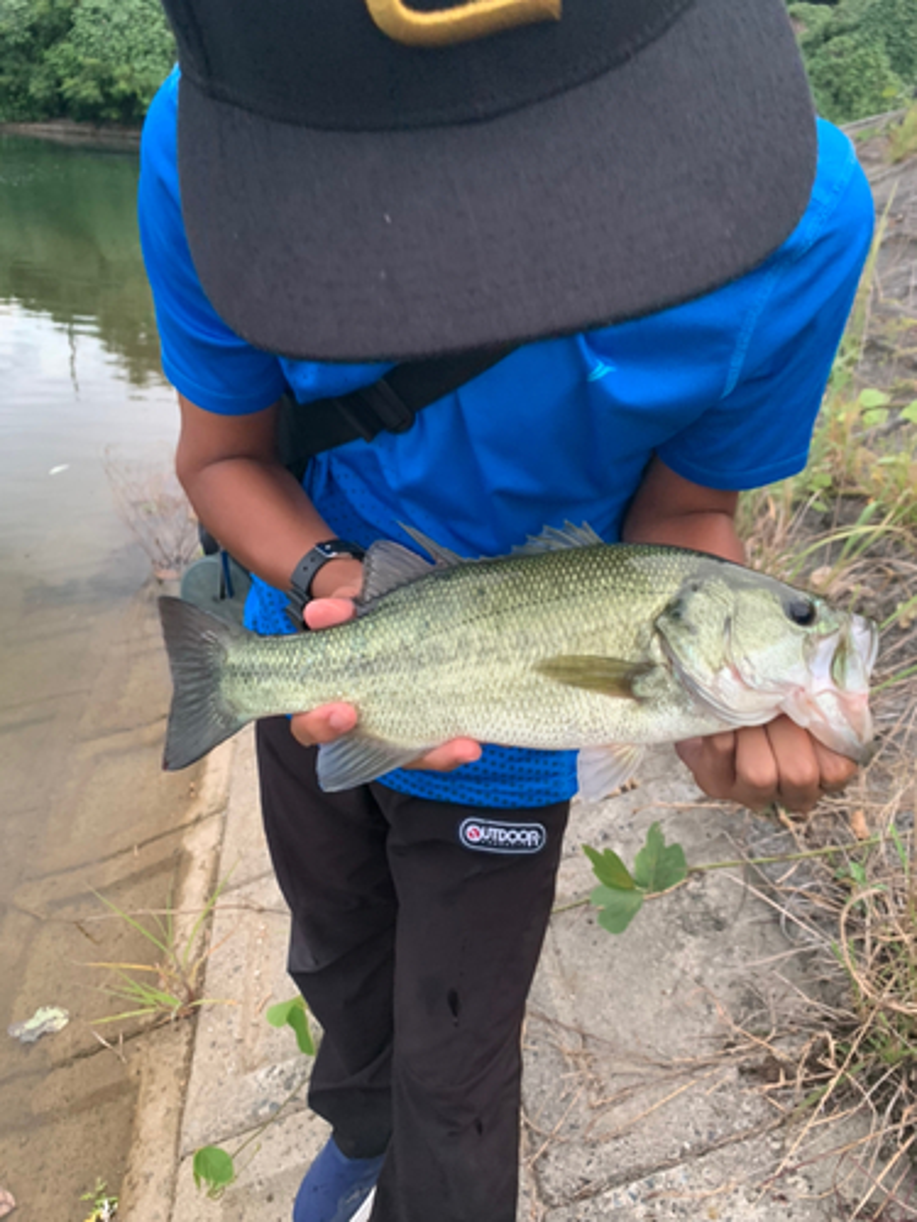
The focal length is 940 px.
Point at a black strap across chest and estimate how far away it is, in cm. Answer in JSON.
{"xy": [375, 406], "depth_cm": 53.3}
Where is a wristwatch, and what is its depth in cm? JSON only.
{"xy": [309, 575], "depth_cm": 58.6}
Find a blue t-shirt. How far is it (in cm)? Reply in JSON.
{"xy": [544, 411], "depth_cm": 50.1}
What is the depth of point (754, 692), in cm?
51.9
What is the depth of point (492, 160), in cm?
37.3
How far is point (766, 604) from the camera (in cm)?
53.2
